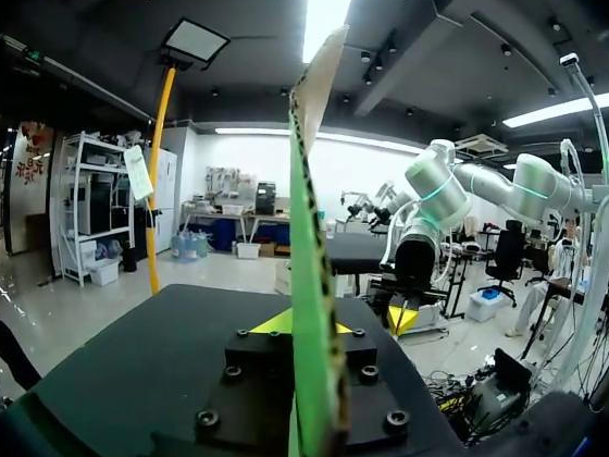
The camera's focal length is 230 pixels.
extra depth of the spot at pixel (x=222, y=245) over the spot at pixel (x=114, y=138) = 2.1 m
extra depth of the spot at pixel (x=468, y=139) over the spot at pixel (x=194, y=280) = 1.0 m
sensor-to-spot at pixel (x=284, y=236) distance = 4.4 m
viewer distance to the spot at pixel (x=226, y=219) = 4.4 m
